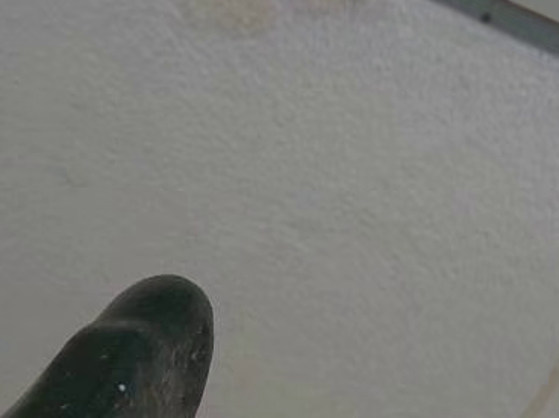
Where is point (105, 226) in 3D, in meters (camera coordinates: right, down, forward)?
(-0.081, 0.009, 0.303)

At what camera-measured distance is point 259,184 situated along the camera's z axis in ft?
0.919

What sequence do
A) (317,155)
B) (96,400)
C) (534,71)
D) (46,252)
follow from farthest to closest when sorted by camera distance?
(46,252)
(317,155)
(534,71)
(96,400)

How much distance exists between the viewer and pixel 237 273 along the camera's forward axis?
0.305m

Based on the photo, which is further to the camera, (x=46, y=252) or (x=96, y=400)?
(x=46, y=252)

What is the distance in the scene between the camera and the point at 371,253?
289mm

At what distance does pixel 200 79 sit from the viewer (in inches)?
10.29

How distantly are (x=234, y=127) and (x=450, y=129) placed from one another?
0.302 ft

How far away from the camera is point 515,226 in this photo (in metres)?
0.271

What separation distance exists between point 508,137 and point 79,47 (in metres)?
0.179

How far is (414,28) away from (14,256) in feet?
0.720

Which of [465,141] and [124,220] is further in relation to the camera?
[124,220]

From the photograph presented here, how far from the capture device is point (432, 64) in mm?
244

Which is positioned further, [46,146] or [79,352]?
[46,146]

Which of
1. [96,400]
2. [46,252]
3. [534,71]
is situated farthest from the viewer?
[46,252]

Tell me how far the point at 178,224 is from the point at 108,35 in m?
0.087

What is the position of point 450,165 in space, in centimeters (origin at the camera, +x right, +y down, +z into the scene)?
(7.5, -1.9, 26.2)

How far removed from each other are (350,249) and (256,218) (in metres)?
0.046

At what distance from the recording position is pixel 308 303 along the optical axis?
30.8cm

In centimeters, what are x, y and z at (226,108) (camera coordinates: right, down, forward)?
(-2.1, -4.2, 26.6)

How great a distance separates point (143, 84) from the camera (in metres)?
0.266

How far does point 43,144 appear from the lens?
287mm

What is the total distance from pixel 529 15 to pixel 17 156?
0.741 ft
